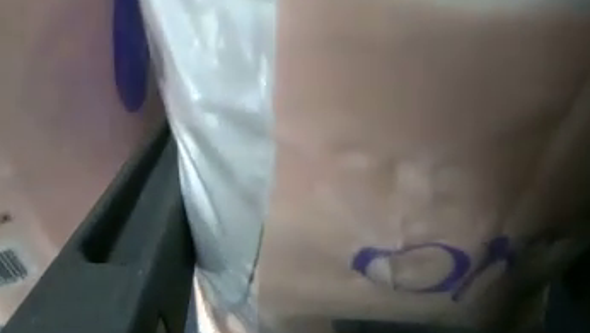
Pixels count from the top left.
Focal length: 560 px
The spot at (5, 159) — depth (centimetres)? Depth: 12.7 centimetres.
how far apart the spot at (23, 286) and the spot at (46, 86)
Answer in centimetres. Close to 7.1 centimetres.
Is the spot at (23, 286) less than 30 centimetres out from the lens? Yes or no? yes
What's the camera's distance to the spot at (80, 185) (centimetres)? 15.1 centimetres or so.
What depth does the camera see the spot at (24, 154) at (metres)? Around 0.131 metres.
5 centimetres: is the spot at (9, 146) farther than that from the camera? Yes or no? yes
